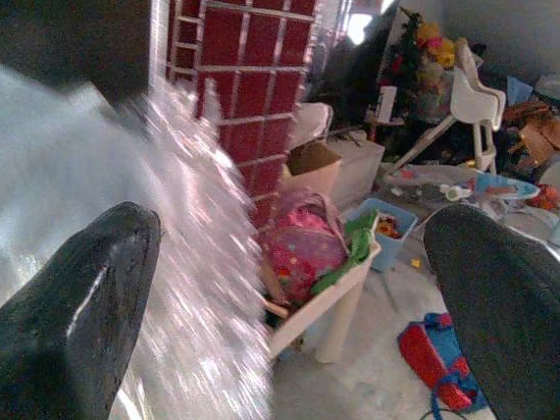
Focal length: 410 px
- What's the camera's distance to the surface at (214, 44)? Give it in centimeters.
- Approximately 33.6 cm.
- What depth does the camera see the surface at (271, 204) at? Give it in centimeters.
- 50.4 cm, roughly.
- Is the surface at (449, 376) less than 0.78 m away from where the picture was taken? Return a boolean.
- false
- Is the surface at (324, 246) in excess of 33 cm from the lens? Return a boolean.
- true
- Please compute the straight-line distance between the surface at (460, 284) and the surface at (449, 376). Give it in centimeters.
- 115.2 cm
